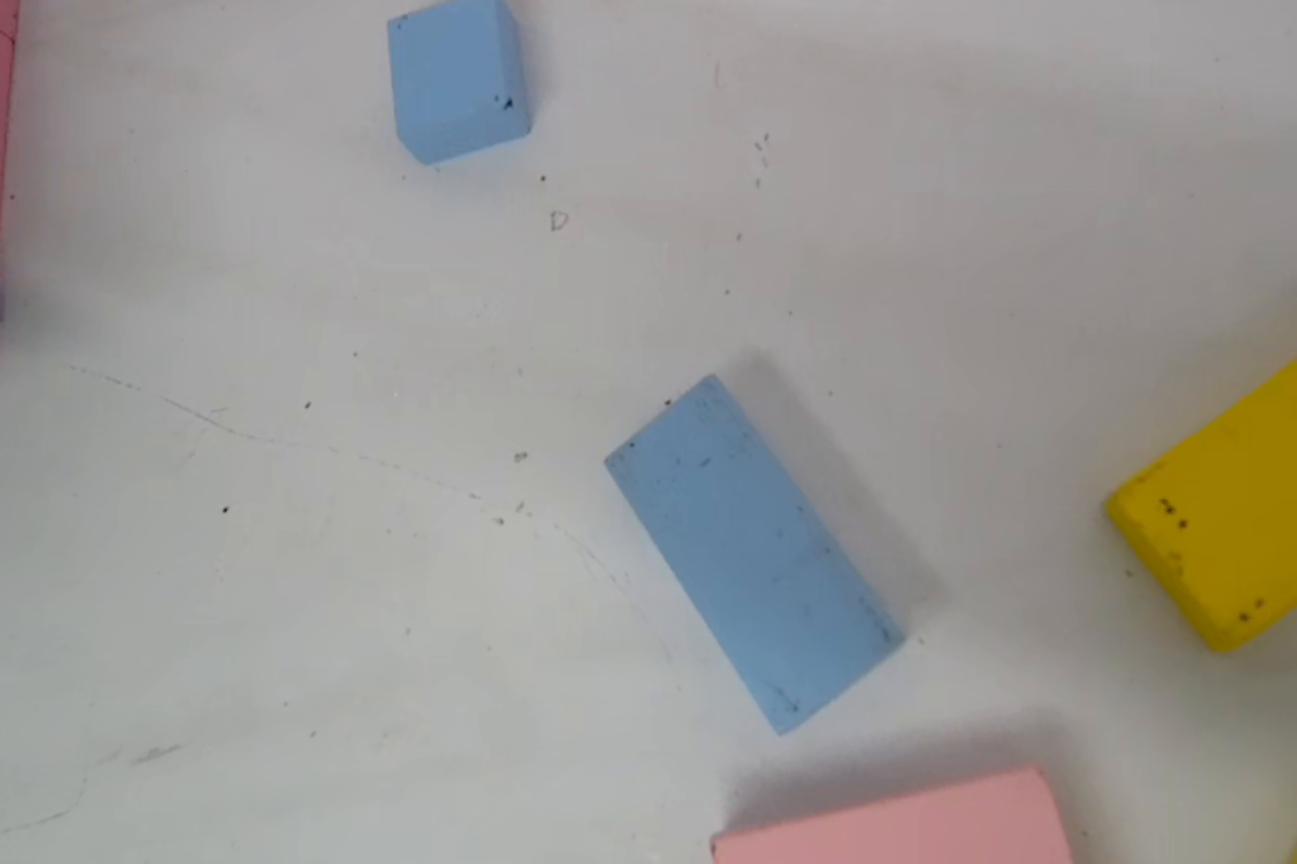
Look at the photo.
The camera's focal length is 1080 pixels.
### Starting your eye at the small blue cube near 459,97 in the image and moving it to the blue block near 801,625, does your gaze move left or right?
right

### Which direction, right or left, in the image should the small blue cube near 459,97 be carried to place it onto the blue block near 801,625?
right

